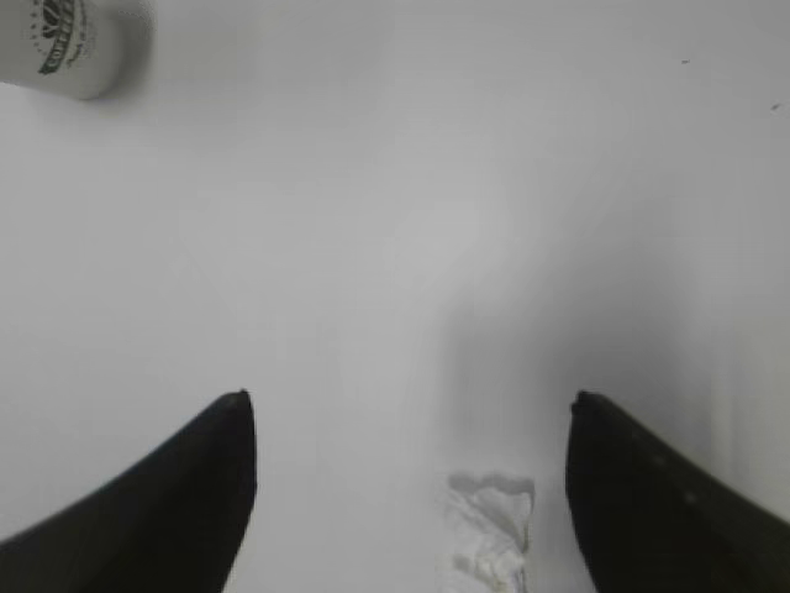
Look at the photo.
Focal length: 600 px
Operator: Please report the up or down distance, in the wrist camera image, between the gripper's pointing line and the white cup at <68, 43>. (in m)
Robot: 0.08 up
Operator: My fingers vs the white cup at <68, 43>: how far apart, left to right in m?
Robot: 0.19 left
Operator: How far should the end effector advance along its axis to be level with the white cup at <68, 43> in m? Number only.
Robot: 0.26
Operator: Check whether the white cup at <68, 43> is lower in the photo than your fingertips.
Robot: no
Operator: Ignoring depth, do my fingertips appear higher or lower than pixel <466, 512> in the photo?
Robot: higher
